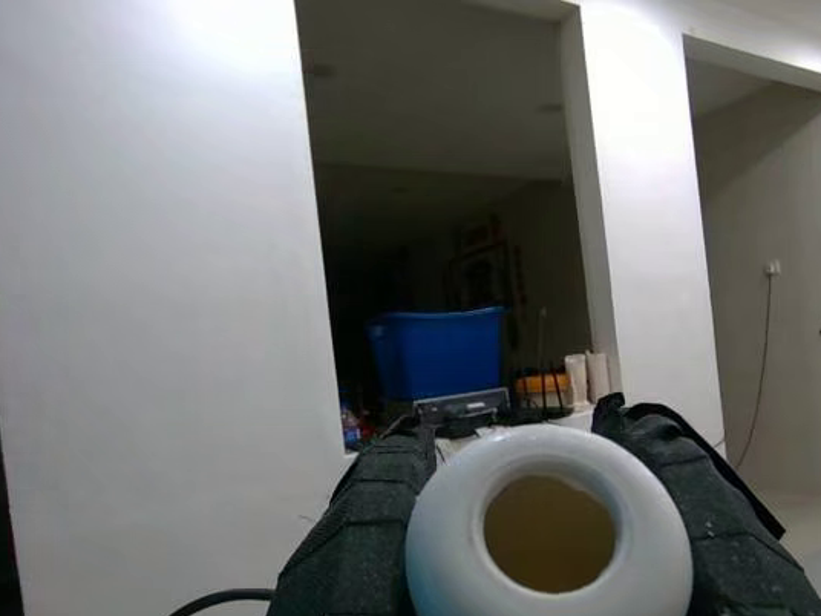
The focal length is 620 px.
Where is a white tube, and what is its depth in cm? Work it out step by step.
Position in the image: (550, 567)
Endpoints: (408, 579), (691, 579)
Apparent size = 691 - 408 = 283 px
Actual size ~ 2.9 cm
Depth = focal length * actual size / apparent size = 620 * 2.9 / 283 = 6.4 cm
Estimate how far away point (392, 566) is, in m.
0.06
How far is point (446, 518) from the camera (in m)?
0.07
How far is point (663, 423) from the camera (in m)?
0.09
